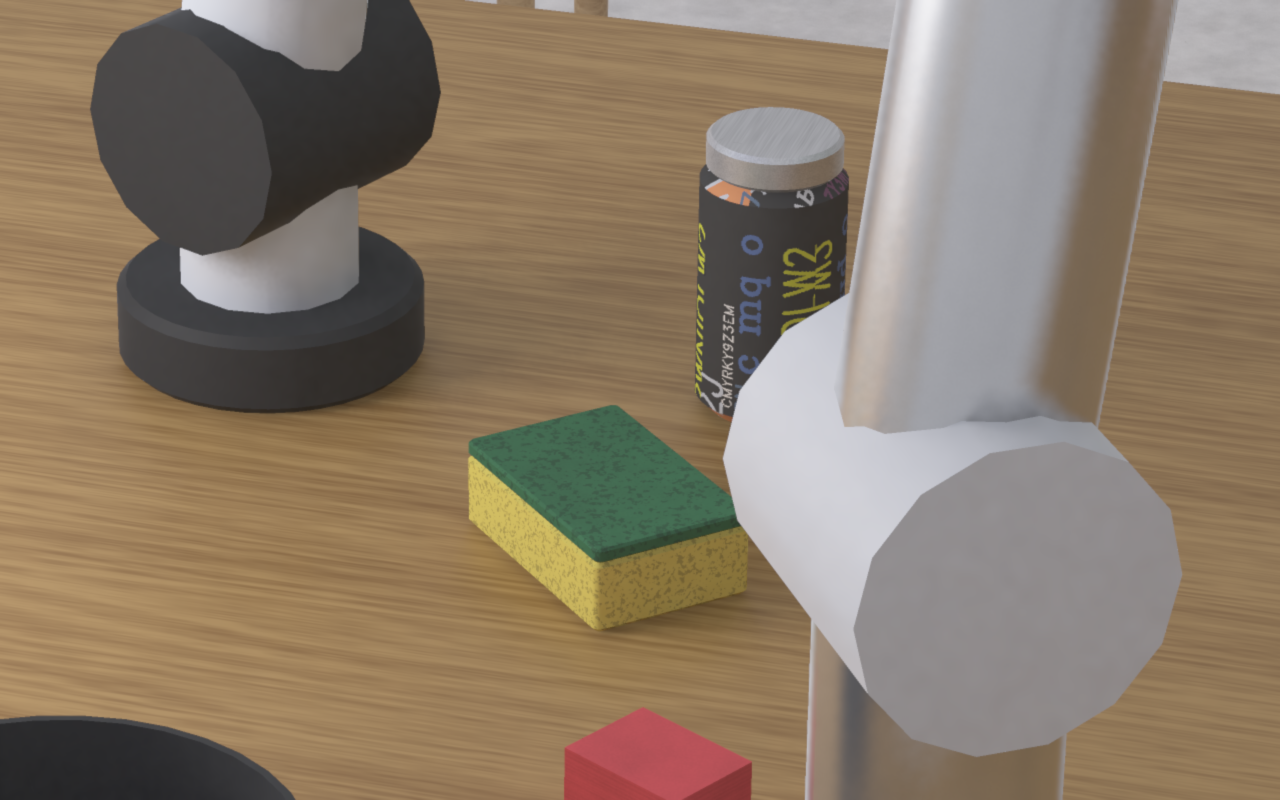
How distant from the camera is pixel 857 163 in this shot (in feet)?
7.168

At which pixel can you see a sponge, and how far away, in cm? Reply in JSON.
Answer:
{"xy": [607, 517], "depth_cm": 179.2}

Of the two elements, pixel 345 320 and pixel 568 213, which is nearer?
pixel 345 320

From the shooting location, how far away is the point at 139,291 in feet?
6.458

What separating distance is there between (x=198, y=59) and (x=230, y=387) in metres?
0.141

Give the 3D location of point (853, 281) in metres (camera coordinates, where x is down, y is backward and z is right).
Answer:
(-0.036, -1.430, 0.065)

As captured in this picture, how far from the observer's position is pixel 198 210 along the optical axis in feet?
6.296

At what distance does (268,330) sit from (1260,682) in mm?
445

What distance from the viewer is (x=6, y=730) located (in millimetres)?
1535

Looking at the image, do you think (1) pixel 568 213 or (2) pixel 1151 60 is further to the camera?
(1) pixel 568 213

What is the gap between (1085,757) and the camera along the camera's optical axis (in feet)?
5.608

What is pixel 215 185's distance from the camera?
1908 mm

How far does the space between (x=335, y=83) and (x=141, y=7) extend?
0.456 meters

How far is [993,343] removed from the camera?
1.395m

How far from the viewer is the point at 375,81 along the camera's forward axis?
1929 millimetres

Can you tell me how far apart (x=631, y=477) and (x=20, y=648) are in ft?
0.801

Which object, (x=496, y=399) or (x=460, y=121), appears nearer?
(x=496, y=399)

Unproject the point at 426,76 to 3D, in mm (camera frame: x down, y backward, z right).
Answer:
(-134, -1953, -89)
